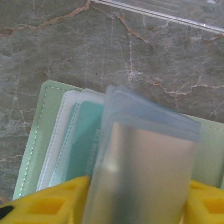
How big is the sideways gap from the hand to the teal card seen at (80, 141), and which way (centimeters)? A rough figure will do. Left by 3 centimeters
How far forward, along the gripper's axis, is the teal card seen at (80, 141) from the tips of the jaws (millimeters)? 21 millimeters
